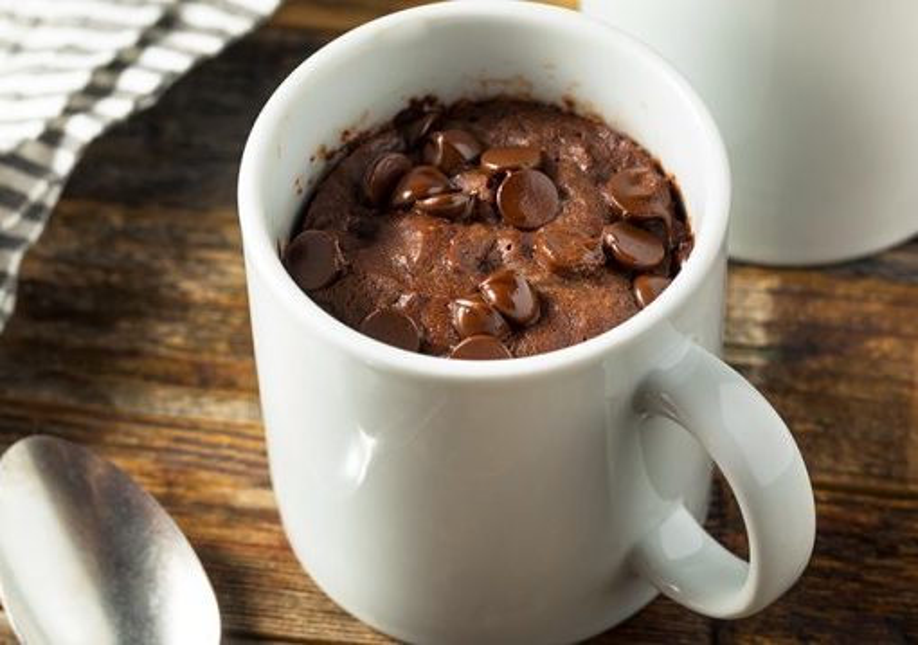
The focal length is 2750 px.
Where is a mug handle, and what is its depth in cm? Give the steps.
Location: (751, 483)
Edges: (715, 357), (740, 617)
Apparent size = sqrt((740 - 715)^2 + (617 - 357)^2) = 261 px
True size: about 4.4 cm
Distance from the camera = focal length * true size / apparent size = 2750 * 4.4 / 261 = 46.4 cm
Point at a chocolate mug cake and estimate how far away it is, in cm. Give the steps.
Location: (488, 229)
Edges: (283, 251), (686, 222)
Apparent size = sqrt((686 - 283)^2 + (251 - 222)^2) = 404 px
True size: about 7.3 cm
Distance from the camera = focal length * true size / apparent size = 2750 * 7.3 / 404 = 49.7 cm
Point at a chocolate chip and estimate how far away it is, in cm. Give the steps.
Location: (569, 251)
Edges: (535, 244), (603, 260)
Apparent size = sqrt((603 - 535)^2 + (260 - 244)^2) = 70 px
True size: about 1.3 cm
Distance from the camera = focal length * true size / apparent size = 2750 * 1.3 / 70 = 51.1 cm
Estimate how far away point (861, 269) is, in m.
0.57
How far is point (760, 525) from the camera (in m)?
0.46
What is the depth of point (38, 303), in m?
0.57
